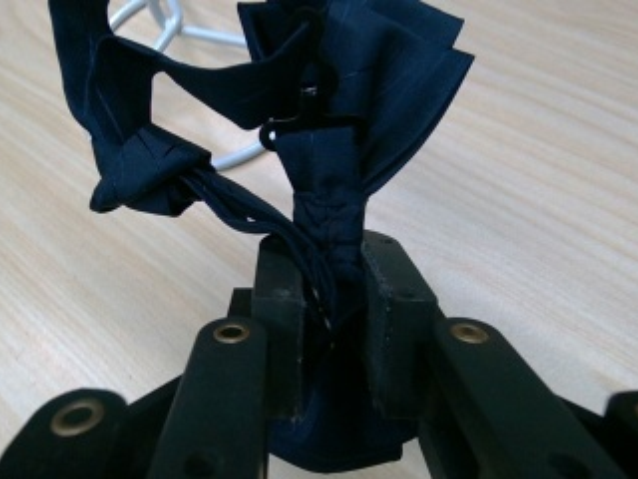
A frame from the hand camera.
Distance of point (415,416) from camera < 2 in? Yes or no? no
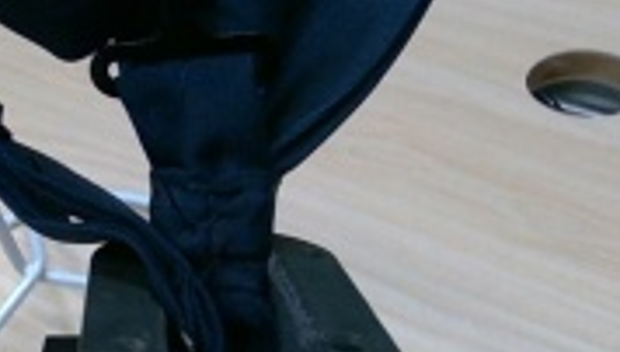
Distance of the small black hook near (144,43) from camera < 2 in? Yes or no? no
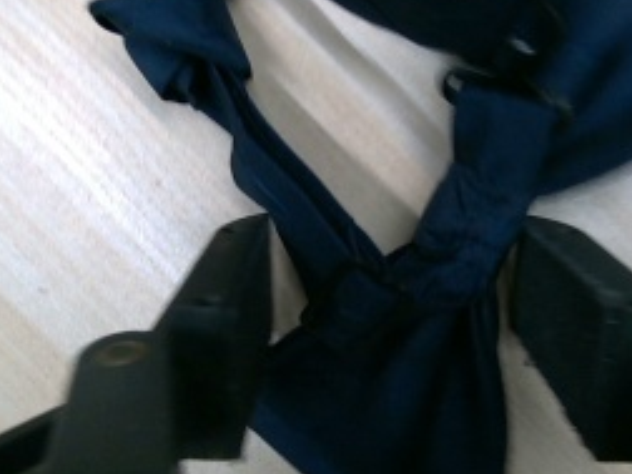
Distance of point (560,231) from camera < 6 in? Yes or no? yes
